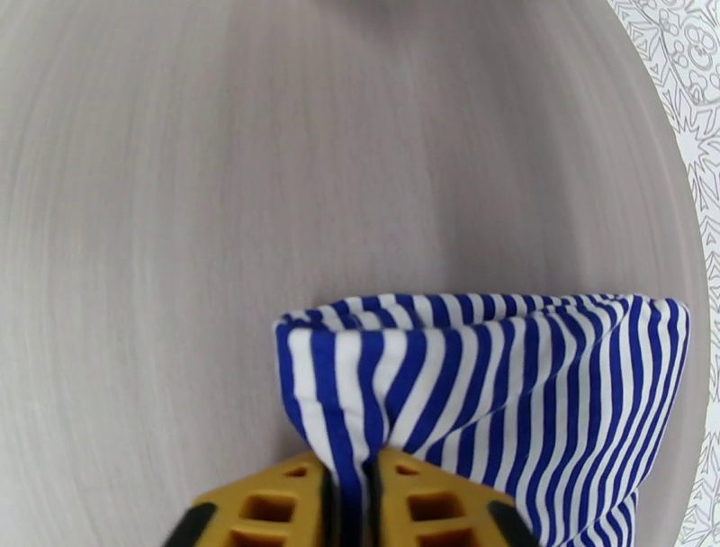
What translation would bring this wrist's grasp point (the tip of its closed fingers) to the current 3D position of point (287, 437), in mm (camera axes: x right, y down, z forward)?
(-22, -5, 7)

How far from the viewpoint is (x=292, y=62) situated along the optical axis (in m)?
0.11

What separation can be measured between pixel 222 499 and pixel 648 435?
7.23 inches

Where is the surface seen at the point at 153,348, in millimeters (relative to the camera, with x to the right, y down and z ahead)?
(-55, 19, 89)

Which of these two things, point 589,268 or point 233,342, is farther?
point 589,268

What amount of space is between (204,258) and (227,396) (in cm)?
3.8

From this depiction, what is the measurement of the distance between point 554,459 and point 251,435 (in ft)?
0.35

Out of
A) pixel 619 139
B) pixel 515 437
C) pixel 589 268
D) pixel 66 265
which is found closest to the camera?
pixel 66 265

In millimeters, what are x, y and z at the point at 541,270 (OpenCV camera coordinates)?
(69, -3, 132)

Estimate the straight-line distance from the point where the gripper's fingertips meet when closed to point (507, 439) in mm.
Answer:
48

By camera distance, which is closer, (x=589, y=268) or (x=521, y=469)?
(x=521, y=469)

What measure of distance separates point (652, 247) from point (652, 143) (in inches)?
3.62

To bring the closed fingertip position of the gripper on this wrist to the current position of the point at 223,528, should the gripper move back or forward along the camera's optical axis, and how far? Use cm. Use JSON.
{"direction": "back", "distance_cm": 3.7}

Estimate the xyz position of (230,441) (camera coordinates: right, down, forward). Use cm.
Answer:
(-3.5, 4.5, 9.2)

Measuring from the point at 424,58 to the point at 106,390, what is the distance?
0.16 m

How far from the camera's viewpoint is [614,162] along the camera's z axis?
0.16 meters

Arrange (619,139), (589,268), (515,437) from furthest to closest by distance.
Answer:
(619,139), (589,268), (515,437)

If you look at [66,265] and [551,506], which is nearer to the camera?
[66,265]

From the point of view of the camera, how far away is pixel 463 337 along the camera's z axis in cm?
8.9

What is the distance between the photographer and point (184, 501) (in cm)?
8.5

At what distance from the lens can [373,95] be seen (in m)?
0.12

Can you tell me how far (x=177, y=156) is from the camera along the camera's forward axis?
0.10m

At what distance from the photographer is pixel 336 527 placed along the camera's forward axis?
2.86 inches

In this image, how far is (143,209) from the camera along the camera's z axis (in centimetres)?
9.3

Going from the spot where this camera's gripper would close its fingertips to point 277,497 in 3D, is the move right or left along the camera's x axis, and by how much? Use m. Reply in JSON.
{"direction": "left", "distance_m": 0.019}

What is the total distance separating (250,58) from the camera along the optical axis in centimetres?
10.8

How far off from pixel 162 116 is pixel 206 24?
4.3 centimetres
